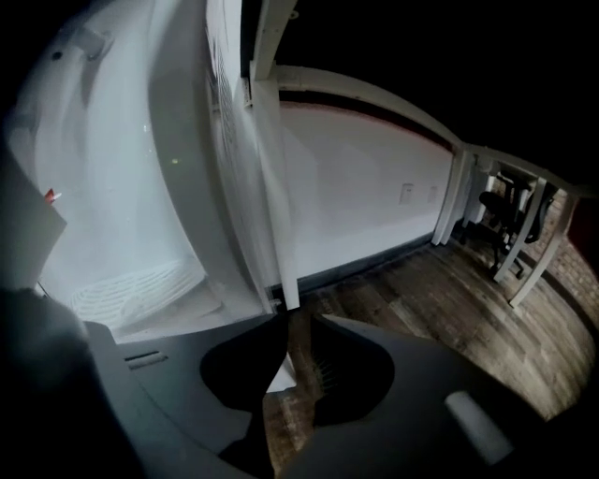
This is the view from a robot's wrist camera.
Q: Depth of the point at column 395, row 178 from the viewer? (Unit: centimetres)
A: 45.5
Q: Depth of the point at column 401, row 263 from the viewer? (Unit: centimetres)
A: 67.7
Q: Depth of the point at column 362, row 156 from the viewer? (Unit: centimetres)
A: 37.7
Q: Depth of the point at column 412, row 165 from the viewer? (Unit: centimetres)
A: 45.3
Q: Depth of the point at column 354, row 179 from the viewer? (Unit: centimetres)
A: 40.5
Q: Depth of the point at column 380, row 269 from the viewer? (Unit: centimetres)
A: 65.1
